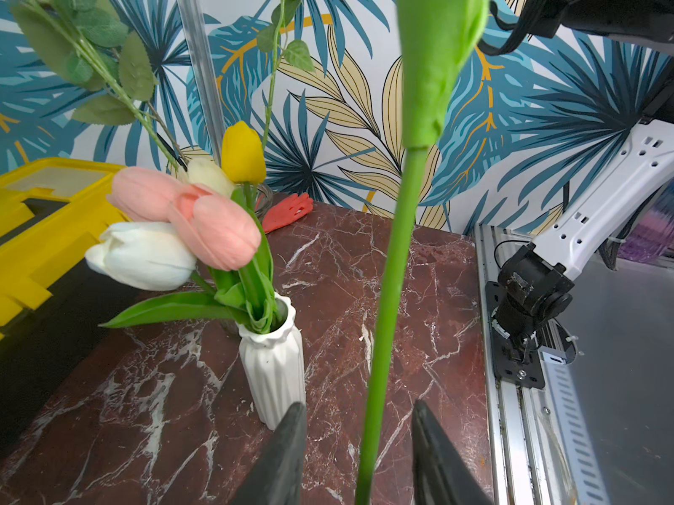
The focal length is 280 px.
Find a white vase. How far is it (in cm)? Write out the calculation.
Pixel: (274, 376)
Opposite edges: (244, 368), (303, 355)
Apparent size = √((303 - 244)² + (368 - 355)²) = 60 px
True size ≈ 5.6 cm
Distance = focal length × true size / apparent size = 280 × 5.6 / 60 = 26.1 cm
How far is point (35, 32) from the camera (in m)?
0.253
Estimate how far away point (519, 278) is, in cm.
40.8
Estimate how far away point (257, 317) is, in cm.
23.7
